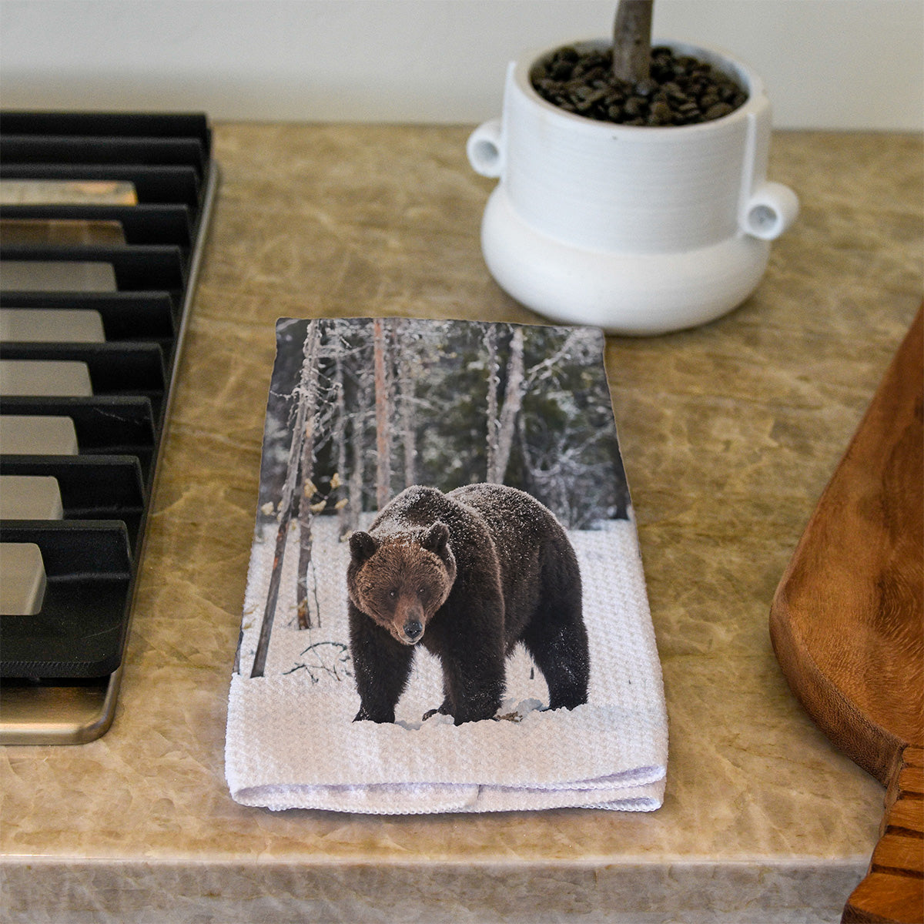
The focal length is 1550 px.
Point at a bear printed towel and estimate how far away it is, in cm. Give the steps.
Pixel: (443, 580)
Opposite edges: (421, 322), (462, 809)
Apparent size = √((462 - 421)² + (809 - 322)²) = 489 px
True size ≈ 23.2 cm
Distance from the camera = focal length × true size / apparent size = 1550 × 23.2 / 489 = 73.5 cm
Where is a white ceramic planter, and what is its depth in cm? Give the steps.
Pixel: (628, 207)
Opposite edges: (490, 202), (795, 215)
Apparent size = √((795 - 490)² + (215 - 202)²) = 305 px
True size ≈ 17.2 cm
Distance from the camera = focal length × true size / apparent size = 1550 × 17.2 / 305 = 87.4 cm
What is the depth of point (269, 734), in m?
0.69
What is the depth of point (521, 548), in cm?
75.0
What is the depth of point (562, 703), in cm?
70.2
